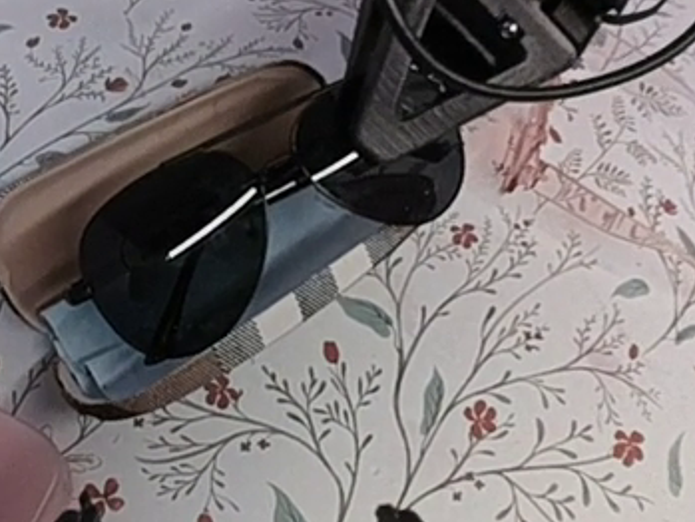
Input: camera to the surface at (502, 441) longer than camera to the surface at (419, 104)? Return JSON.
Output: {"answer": true}
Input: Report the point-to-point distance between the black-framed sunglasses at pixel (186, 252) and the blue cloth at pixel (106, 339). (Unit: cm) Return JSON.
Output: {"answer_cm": 4.0}
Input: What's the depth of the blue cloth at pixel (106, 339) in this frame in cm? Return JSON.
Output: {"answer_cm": 20.0}
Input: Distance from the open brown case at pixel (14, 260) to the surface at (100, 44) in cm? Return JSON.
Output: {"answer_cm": 15.4}
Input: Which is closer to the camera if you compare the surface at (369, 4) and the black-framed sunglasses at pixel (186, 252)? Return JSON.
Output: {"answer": "black-framed sunglasses at pixel (186, 252)"}
